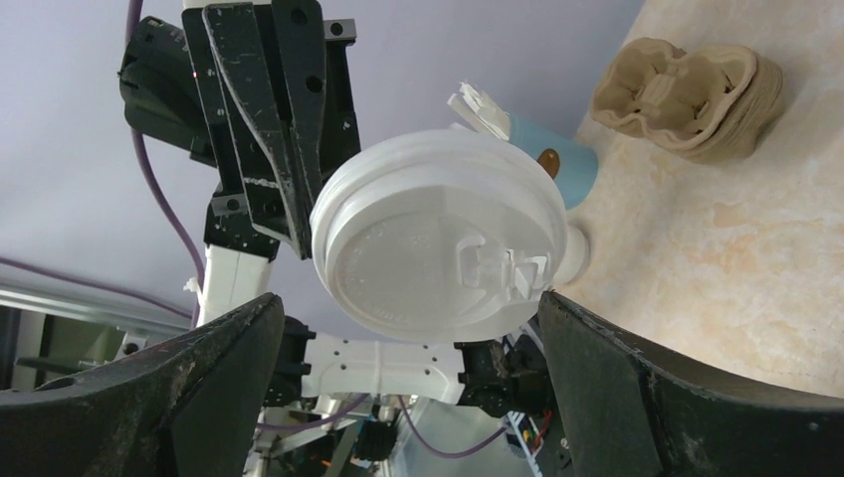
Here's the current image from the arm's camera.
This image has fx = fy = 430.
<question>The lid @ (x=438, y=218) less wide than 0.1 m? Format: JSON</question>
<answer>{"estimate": true}</answer>
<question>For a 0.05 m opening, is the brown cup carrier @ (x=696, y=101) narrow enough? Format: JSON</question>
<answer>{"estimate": false}</answer>
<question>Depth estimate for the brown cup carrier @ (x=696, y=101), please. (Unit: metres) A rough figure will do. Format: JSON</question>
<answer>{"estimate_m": 0.46}</answer>
